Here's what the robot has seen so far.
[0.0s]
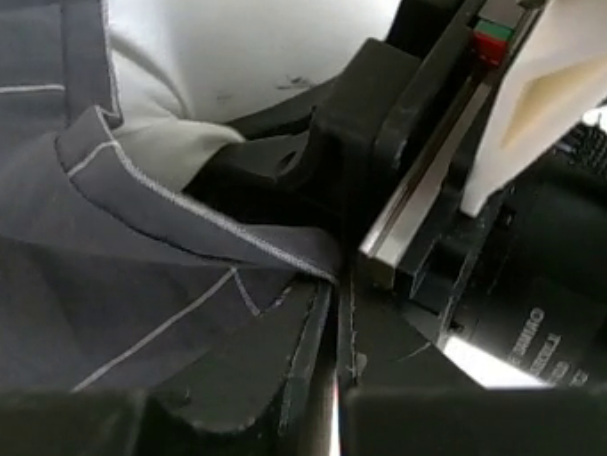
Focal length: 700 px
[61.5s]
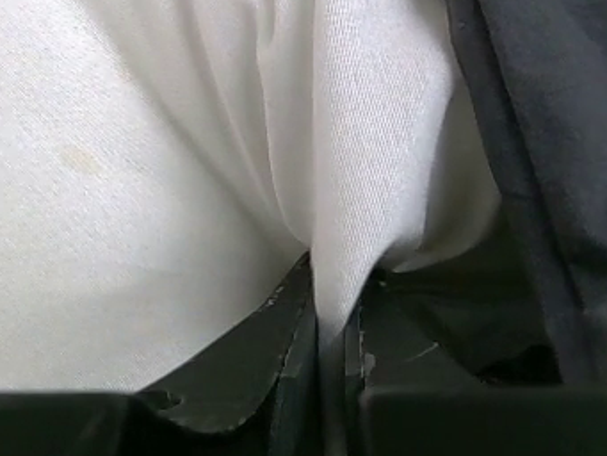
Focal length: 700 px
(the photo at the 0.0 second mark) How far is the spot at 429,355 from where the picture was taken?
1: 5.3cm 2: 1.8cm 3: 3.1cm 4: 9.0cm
4
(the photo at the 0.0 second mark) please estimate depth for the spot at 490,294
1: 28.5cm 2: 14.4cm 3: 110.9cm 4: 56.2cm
2
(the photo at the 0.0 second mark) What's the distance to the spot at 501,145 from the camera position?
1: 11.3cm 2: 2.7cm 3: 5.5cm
1
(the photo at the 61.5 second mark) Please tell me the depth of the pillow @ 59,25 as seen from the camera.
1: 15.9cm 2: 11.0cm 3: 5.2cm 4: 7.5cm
1
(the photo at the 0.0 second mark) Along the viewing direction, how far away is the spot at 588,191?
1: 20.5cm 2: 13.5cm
2
